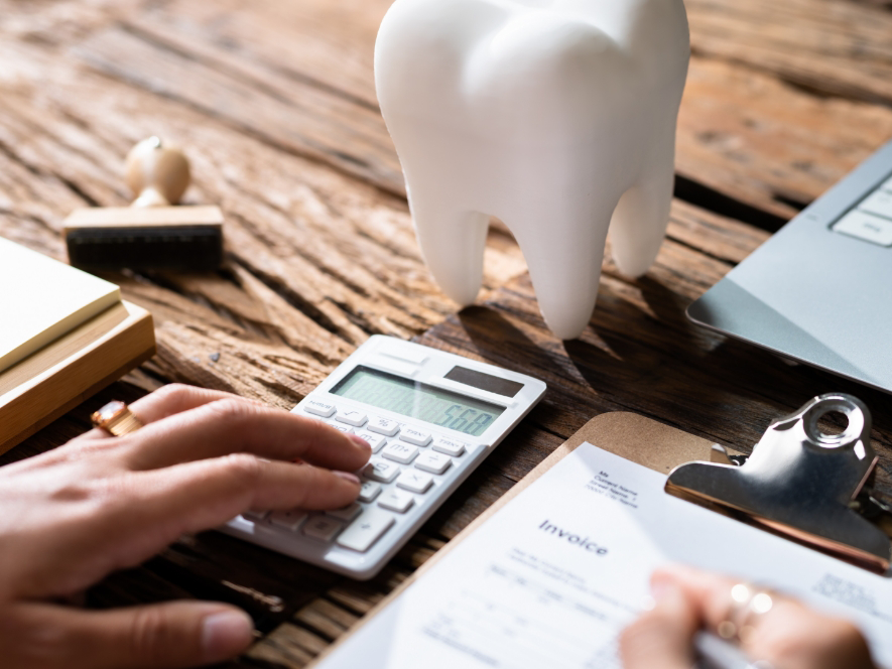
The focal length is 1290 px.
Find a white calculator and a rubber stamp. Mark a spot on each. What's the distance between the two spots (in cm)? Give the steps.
White calculator: pixel (404, 442), depth ~ 58.1 cm
Rubber stamp: pixel (148, 220), depth ~ 73.7 cm
Difference in the image plane ~ 19.3 cm
Depth difference = 73.7 - 58.1 = 15.6 cm
Distance = sqrt(difference in the image plane**2 + depth difference**2) = sqrt(19.3**2 + 15.6**2) = 24.8 cm
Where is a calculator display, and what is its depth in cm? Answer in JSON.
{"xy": [418, 400], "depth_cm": 61.4}
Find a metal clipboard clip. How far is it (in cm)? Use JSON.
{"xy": [804, 484], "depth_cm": 53.9}
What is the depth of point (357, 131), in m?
0.915
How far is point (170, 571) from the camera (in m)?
0.534
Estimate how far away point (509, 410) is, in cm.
60.4
